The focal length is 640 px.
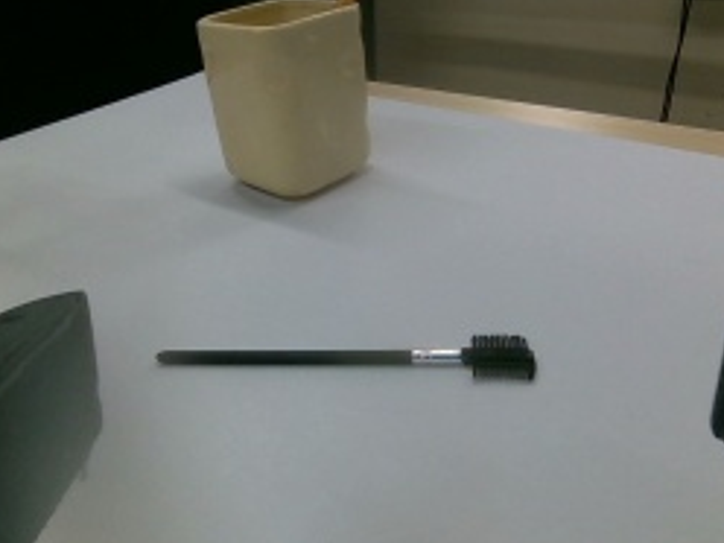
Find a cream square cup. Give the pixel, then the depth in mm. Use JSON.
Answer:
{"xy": [290, 94], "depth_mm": 373}

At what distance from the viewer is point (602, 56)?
146.9 centimetres

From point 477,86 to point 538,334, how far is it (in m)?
1.530

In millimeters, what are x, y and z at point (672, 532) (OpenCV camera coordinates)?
(93, 79, 192)

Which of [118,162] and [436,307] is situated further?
[118,162]

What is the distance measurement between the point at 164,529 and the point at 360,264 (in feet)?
0.565

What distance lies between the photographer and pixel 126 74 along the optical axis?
37.19 inches

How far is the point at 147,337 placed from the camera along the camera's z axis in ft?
0.986

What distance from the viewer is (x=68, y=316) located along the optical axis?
7.6 centimetres

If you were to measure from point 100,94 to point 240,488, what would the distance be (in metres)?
0.852

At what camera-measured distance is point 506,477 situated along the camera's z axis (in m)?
0.215

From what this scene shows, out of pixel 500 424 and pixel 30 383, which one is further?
pixel 500 424

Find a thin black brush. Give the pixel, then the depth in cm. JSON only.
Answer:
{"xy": [348, 357], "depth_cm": 27.3}

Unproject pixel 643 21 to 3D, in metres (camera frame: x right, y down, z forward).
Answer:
(0.610, -0.542, 1.382)

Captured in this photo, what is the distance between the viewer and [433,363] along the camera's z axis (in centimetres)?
26.7

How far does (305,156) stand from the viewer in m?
0.396

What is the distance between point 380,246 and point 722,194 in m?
0.201

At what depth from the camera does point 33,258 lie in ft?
1.245
